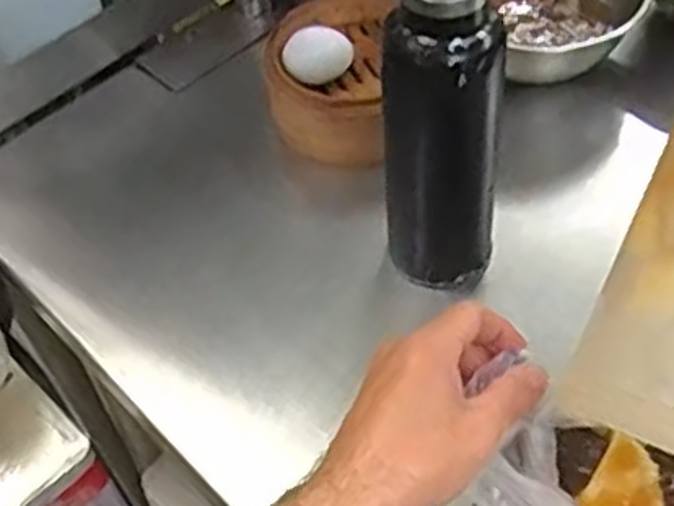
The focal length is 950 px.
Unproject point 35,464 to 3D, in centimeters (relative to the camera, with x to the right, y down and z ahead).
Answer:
(-37.0, 25.9, 115.8)

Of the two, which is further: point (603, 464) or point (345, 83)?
point (345, 83)

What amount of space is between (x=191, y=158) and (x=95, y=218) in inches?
3.88

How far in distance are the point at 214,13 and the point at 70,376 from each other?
0.42 meters

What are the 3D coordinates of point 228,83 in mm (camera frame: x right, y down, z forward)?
(-95, -149, 839)

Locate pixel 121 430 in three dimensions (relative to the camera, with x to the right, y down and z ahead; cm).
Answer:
(-24.1, 19.8, 105.7)

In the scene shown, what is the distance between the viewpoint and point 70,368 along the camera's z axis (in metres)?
1.00

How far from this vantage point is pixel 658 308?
34.2 centimetres

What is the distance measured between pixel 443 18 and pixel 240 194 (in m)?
0.39

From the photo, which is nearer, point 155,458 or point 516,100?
point 516,100

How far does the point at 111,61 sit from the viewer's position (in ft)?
2.66

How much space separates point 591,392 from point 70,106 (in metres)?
0.57

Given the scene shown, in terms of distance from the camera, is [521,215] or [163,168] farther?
[163,168]

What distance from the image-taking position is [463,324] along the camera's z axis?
0.44m

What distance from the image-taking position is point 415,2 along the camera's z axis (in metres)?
0.52

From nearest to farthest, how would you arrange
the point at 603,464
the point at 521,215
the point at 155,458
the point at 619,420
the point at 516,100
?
the point at 619,420 < the point at 603,464 < the point at 521,215 < the point at 516,100 < the point at 155,458

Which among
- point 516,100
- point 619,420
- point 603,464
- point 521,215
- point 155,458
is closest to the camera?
point 619,420

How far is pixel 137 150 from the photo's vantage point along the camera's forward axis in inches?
32.47

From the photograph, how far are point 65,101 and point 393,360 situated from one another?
480 millimetres

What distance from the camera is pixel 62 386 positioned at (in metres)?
1.02

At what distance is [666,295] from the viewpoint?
1.117ft

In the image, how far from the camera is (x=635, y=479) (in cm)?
50.8

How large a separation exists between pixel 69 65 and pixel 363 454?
51.1 centimetres
